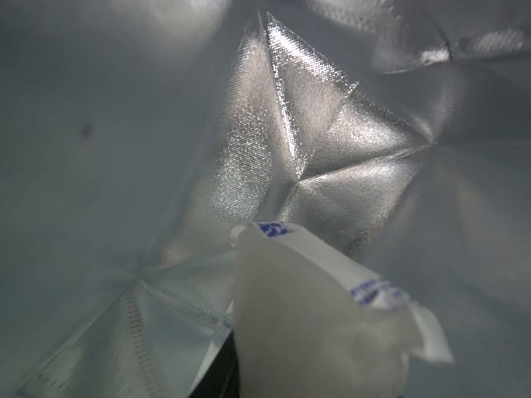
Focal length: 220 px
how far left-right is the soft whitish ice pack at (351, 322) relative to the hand Right 19 mm.
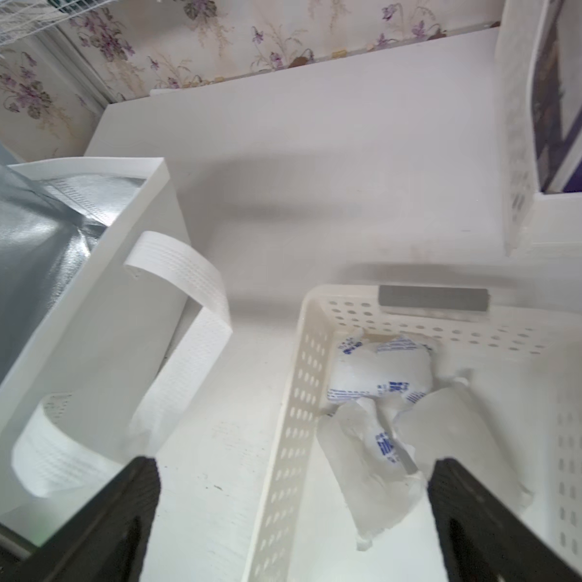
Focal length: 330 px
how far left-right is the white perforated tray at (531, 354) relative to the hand Right 205 mm.
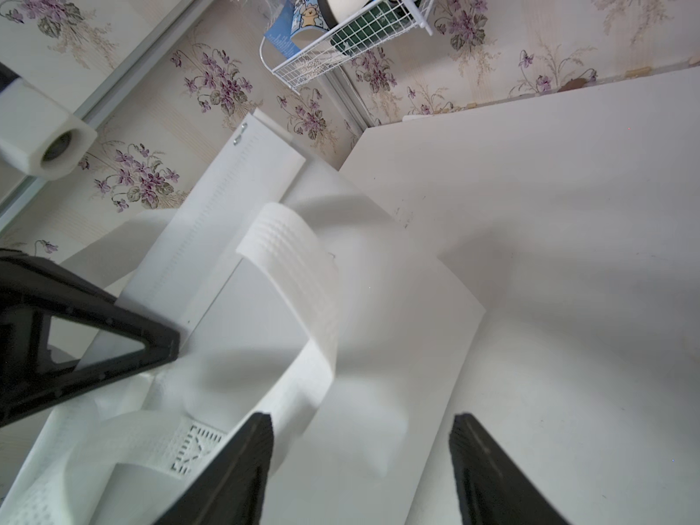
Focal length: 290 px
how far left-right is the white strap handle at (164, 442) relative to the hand Left 95 mm.
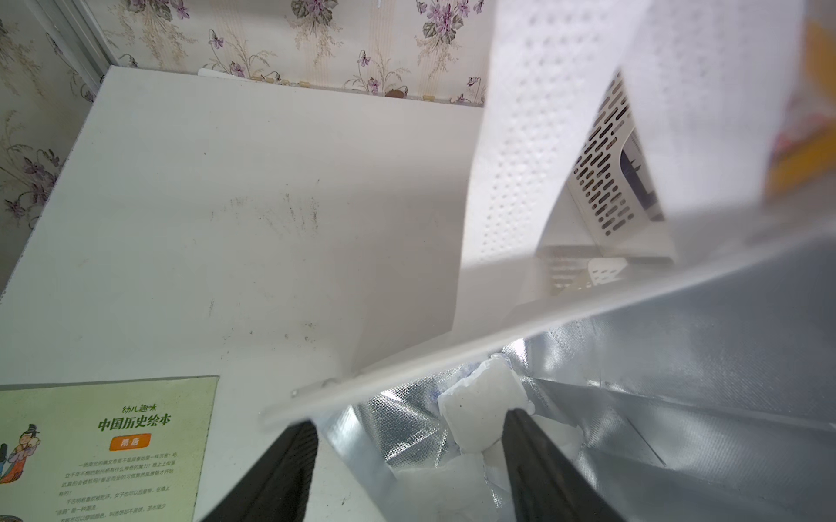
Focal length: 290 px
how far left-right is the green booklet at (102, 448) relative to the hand Left 271 mm.
